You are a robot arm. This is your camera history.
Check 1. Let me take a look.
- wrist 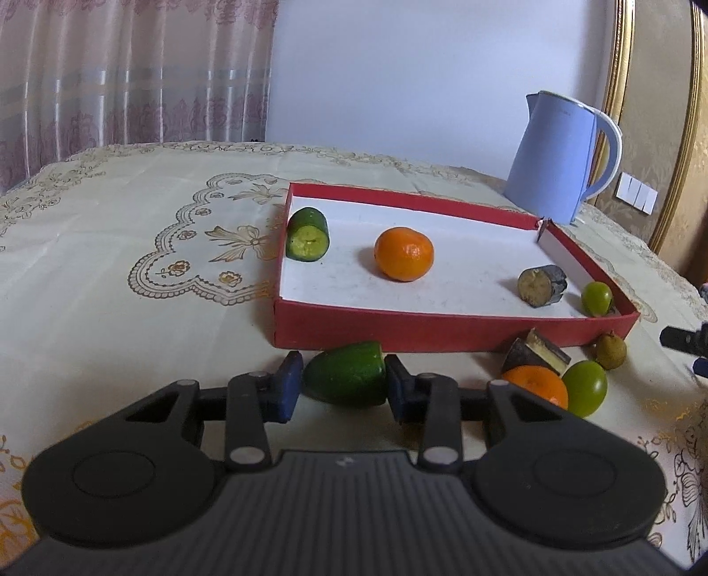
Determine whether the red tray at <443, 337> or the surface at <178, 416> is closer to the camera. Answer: The surface at <178, 416>
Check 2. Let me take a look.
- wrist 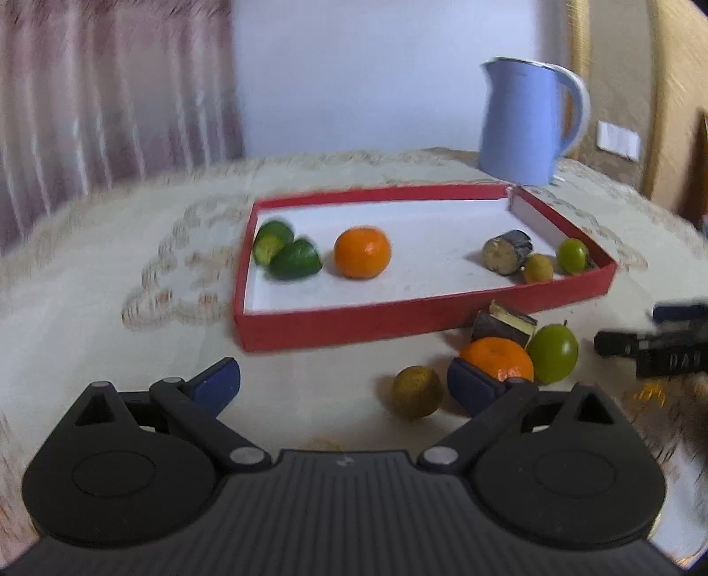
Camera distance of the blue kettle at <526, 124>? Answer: Approx. 45.7 centimeters
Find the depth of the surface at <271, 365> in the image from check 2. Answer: Approx. 19.0 centimeters
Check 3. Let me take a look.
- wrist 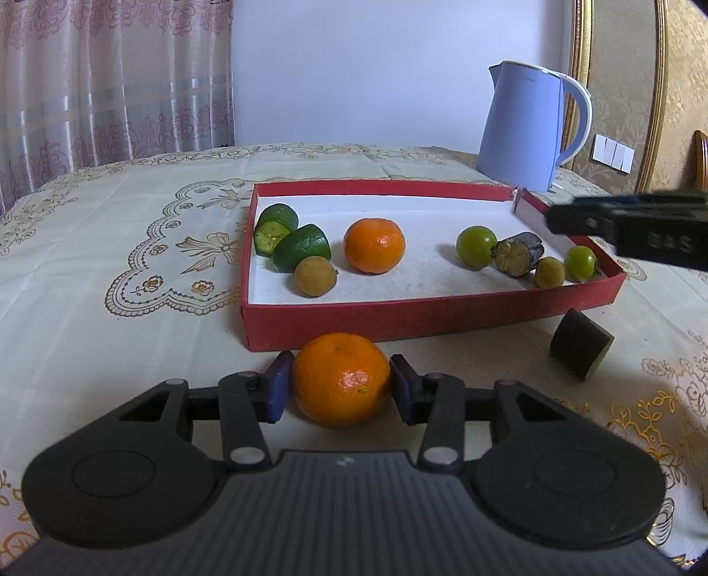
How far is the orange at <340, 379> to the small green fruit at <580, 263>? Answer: Approx. 25.7 centimeters
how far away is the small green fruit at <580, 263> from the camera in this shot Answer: Approx. 24.7 centimeters
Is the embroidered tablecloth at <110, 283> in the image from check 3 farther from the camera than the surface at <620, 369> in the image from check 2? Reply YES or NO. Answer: YES
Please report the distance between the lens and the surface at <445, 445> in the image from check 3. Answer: Approx. 6.4 centimeters
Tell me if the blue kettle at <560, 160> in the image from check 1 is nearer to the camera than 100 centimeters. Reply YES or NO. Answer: YES
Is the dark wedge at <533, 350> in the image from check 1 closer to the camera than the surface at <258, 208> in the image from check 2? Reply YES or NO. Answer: YES
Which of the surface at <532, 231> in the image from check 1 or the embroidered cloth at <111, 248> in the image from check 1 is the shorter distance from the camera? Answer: The embroidered cloth at <111, 248> in the image from check 1
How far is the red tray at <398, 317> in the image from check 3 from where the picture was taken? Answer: Approx. 17.5 centimeters
